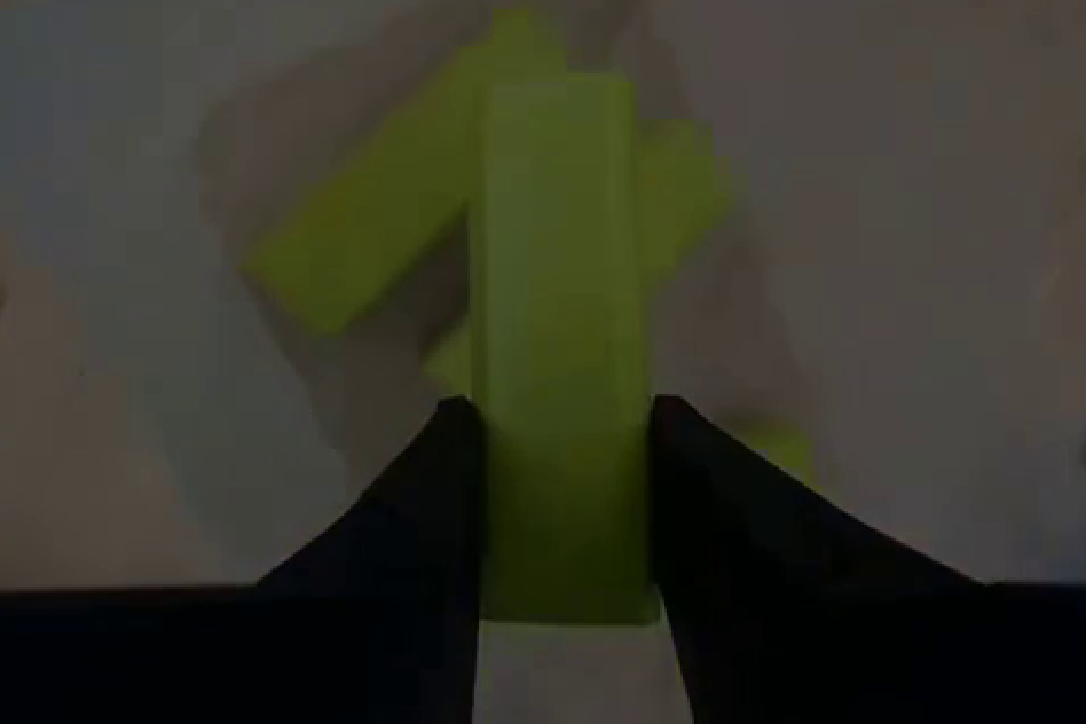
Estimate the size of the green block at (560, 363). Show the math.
True size ≈ 7.4 cm
Edges: (548, 82), (572, 622)
Size in the image = sqrt((572 - 548)^2 + (622 - 82)^2) = 541 px
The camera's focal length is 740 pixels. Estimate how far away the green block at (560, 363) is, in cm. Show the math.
Distance from the camera = focal length * true size / size in the image = 740 * 7.4 / 541 = 10.1 cm
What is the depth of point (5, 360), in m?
0.154
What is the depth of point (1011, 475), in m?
0.209
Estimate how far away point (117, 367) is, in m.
0.159
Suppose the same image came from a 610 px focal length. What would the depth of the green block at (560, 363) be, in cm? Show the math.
Distance from the camera = focal length * true size / size in the image = 610 * 7.4 / 541 = 8.3 cm
